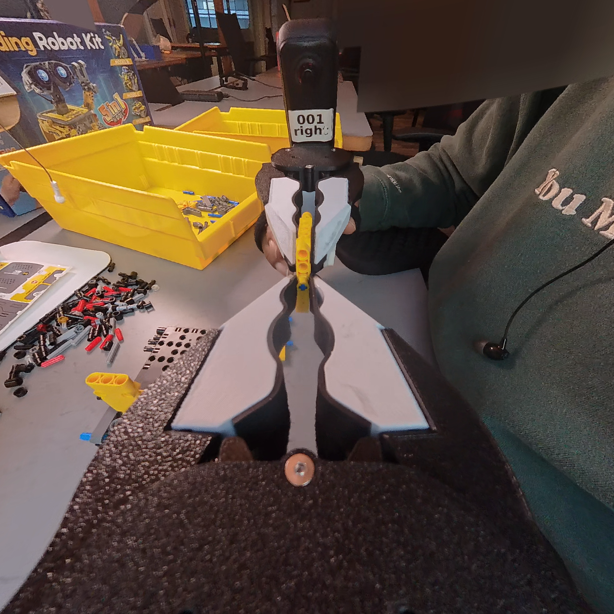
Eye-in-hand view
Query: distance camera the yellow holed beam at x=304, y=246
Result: 14.3cm.
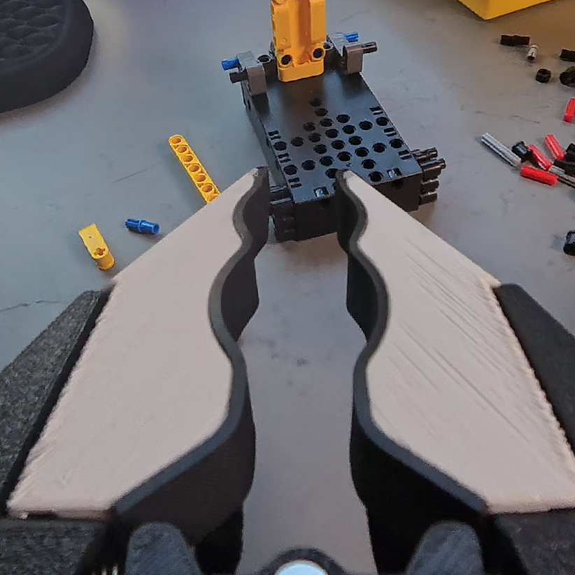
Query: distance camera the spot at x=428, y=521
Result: 7.2cm.
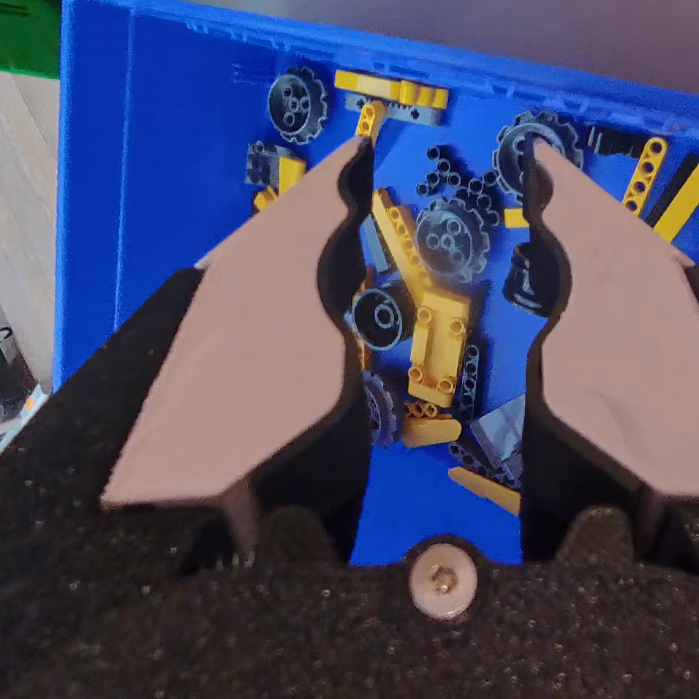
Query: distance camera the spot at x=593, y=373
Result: 7.5cm.
